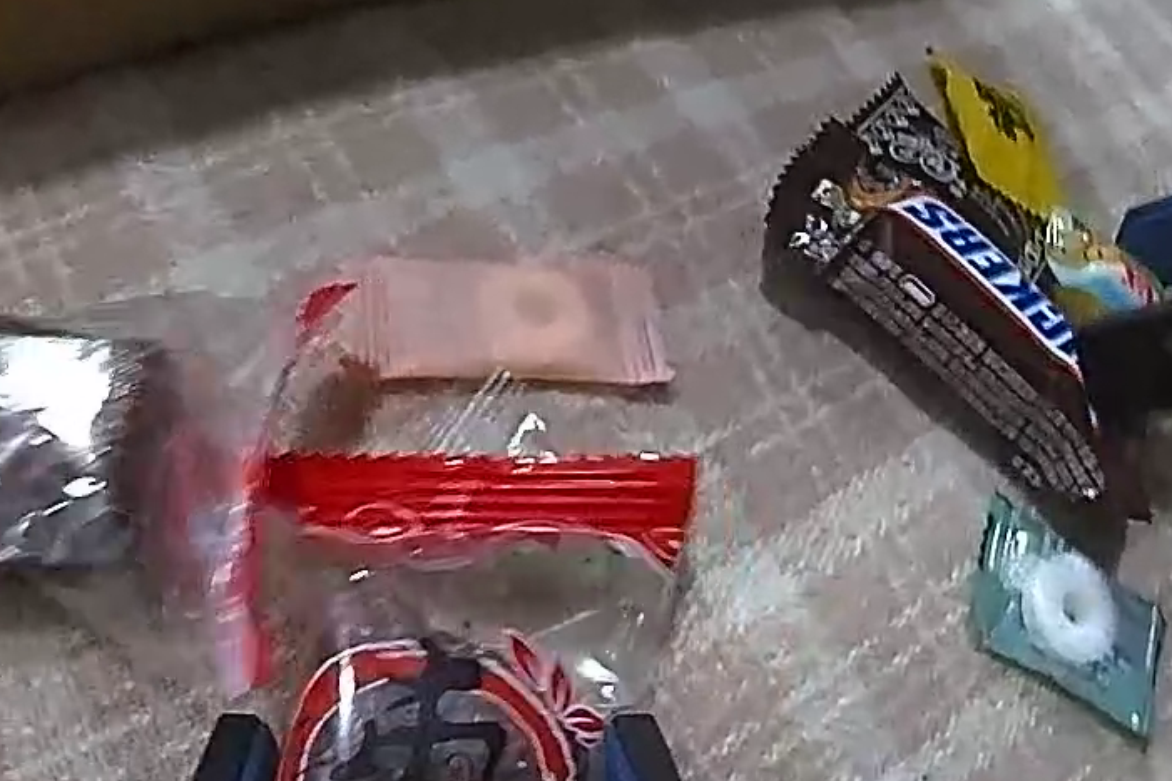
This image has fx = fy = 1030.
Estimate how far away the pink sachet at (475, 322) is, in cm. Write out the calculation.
Real size ≈ 4.7 cm
Opposite edges: (351, 322), (657, 322)
Size in pixels = 657 - 351 = 306 px
Distance from the camera = focal length · real size / size in pixels = 1030 · 4.7 / 306 = 15.8 cm
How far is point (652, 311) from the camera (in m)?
0.158
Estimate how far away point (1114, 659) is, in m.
0.141
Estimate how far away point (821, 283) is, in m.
0.165
